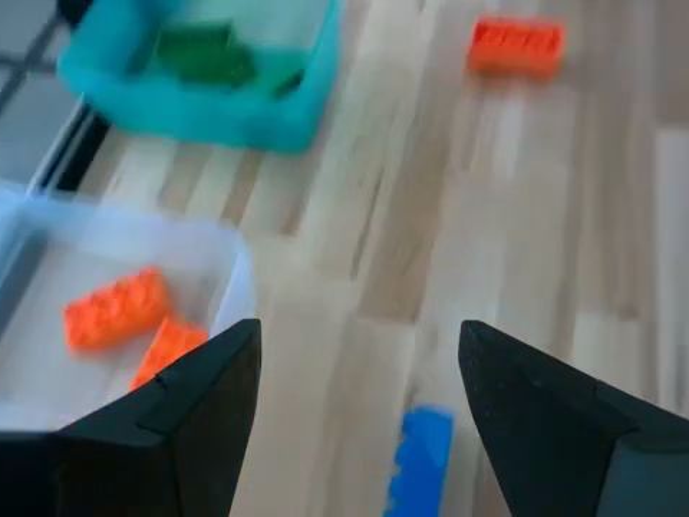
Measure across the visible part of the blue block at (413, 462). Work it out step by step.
Actual size ≈ 2.4 cm
Edge pixels: (395, 459), (445, 468)
Size in the image = √((445 - 395)² + (468 - 459)²) = 51 px
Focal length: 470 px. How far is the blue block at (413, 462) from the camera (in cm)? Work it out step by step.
Distance = focal length × actual size / size in the image = 470 × 2.4 / 51 = 22.1 cm
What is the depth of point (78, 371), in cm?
29.9
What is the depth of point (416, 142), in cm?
33.7
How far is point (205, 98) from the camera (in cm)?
30.8
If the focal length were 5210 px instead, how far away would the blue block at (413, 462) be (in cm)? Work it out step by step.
Distance = focal length × actual size / size in the image = 5210 × 2.4 / 51 = 245.2 cm
